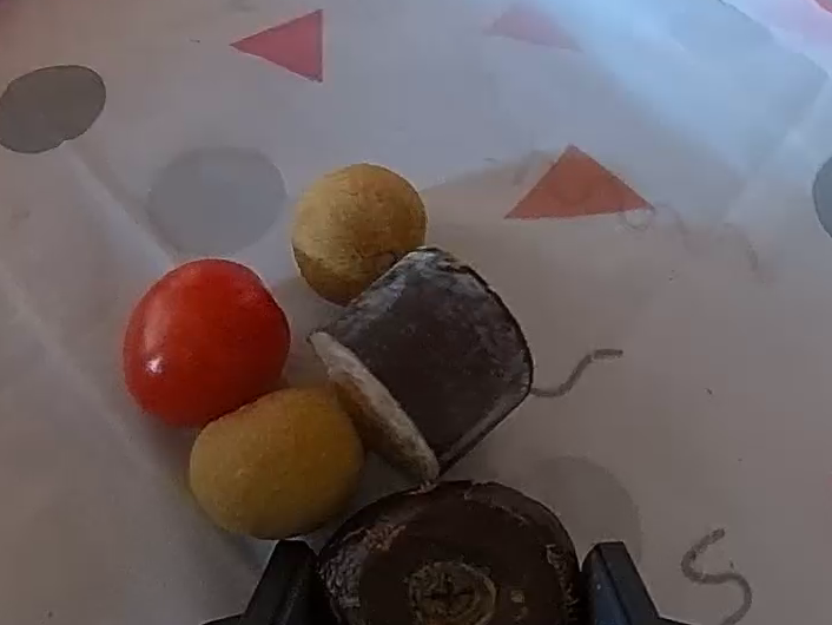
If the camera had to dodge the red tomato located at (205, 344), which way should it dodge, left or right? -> right
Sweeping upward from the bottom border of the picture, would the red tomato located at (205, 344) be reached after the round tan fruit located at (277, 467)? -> yes
